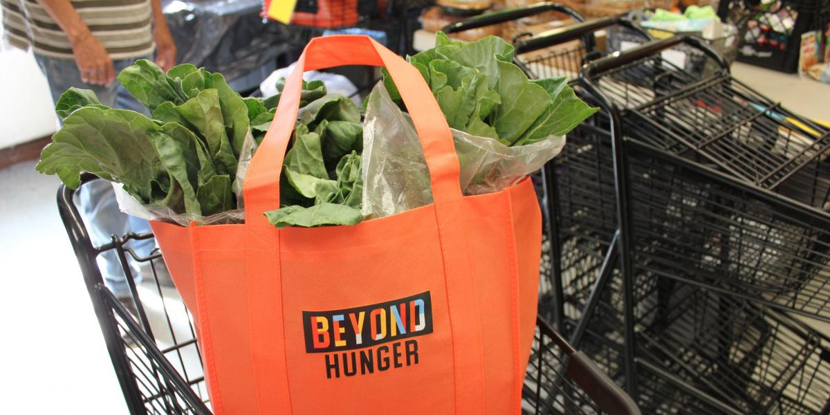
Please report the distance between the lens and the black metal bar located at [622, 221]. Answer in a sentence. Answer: Looking through the camera, the black metal bar located at [622, 221] is about 55.5 inches away.
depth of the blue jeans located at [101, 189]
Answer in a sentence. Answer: In this image, the depth of the blue jeans located at [101, 189] is roughly 89.2 inches.
